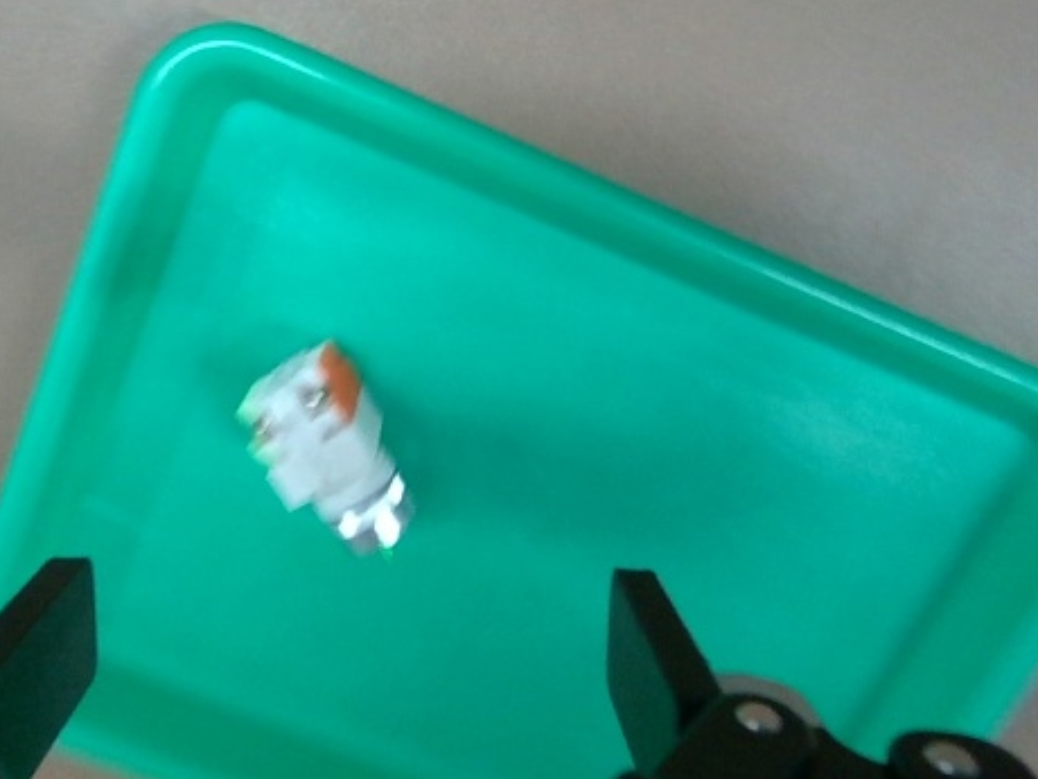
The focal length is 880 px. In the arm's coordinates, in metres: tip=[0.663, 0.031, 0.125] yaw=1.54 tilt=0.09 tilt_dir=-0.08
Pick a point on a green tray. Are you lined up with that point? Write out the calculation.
Green tray: at (876, 509)
Going straight down, the gripper lands at: (377, 425)
Error right in the image ≈ 0.171 m
Error up in the image ≈ -0.042 m
Image right, in the arm's axes = (cos(yaw), sin(yaw)) = (cos(1.54), sin(1.54)) = (0.031, 1.000)
Image up, in the arm's axes = (-sin(yaw), cos(yaw)) = (-1.000, 0.031)
Move = error right * image right + error up * image up = 0.171 * (0.031, 1.000) + (-0.042) * (-1.000, 0.031) = (0.047, 0.170) m
New position = tip + move = (0.663, 0.031) + (0.047, 0.170) = (0.710, 0.201) m
Distance to move = sqrt(0.047^2 + 0.170^2) = 0.176 m
Lined up (within 0.02 m)? 0.176 >= 0.02, so no
